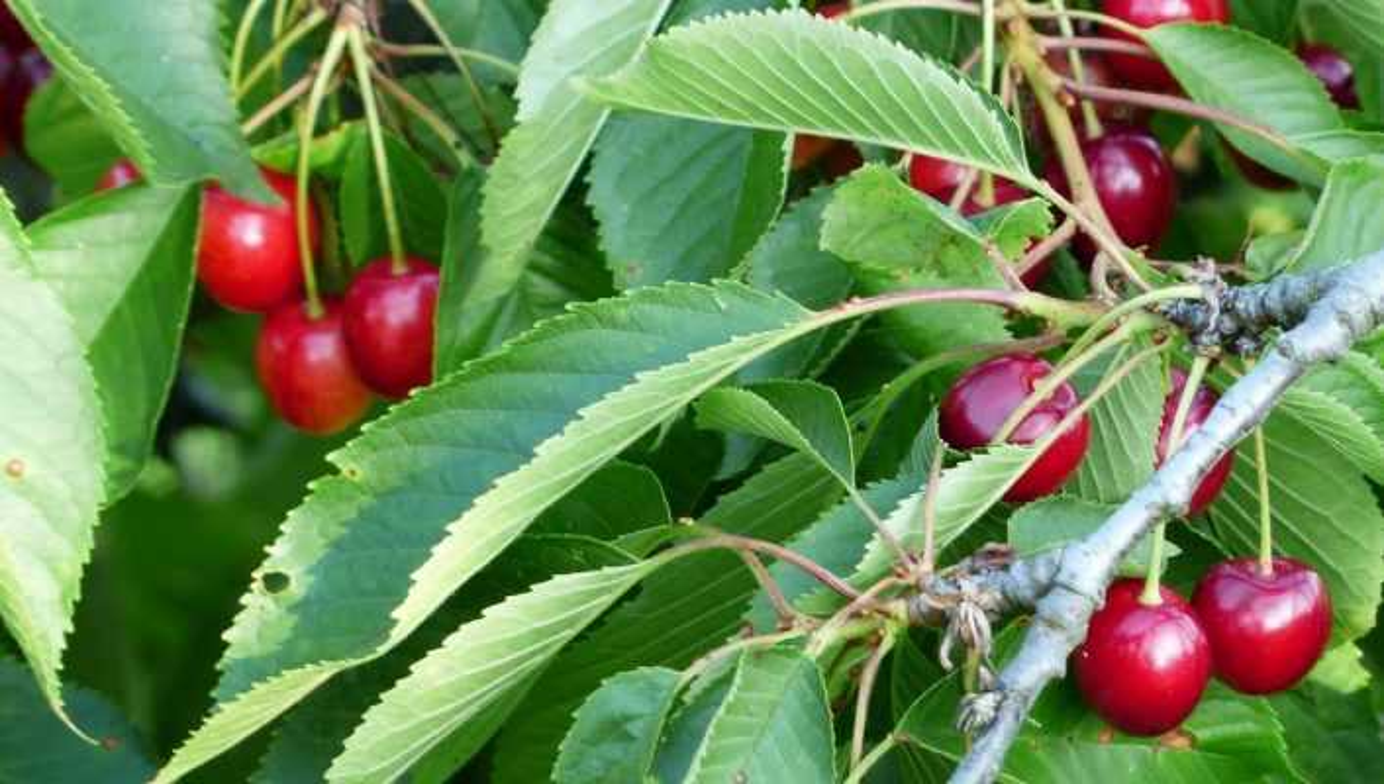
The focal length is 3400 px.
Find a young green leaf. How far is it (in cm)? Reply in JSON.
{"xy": [818, 87], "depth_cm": 45.5}
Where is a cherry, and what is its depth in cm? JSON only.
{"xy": [1143, 661], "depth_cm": 44.3}
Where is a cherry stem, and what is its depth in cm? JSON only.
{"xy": [304, 167], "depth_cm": 54.8}
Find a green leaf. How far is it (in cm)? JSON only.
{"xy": [473, 485], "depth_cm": 47.5}
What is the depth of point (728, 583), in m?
0.485
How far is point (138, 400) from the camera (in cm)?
53.8
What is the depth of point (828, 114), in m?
0.460
